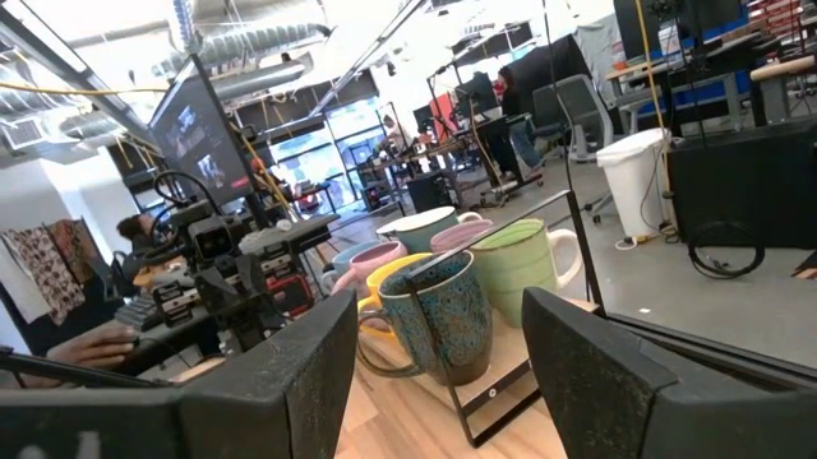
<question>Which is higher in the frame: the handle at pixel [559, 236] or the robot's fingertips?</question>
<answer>the handle at pixel [559, 236]</answer>
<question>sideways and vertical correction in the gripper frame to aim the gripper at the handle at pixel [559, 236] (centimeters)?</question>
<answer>right 15.9 centimeters / down 11.0 centimeters</answer>
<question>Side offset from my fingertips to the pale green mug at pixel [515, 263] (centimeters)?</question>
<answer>right 10.1 centimeters</answer>
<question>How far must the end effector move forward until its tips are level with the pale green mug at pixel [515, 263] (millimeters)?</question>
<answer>about 294 millimeters</answer>
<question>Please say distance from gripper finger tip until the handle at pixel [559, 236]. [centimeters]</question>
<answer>about 38.4 centimeters</answer>
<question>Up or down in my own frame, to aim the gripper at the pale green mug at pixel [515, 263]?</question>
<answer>down</answer>
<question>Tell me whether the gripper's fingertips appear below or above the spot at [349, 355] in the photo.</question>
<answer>above</answer>
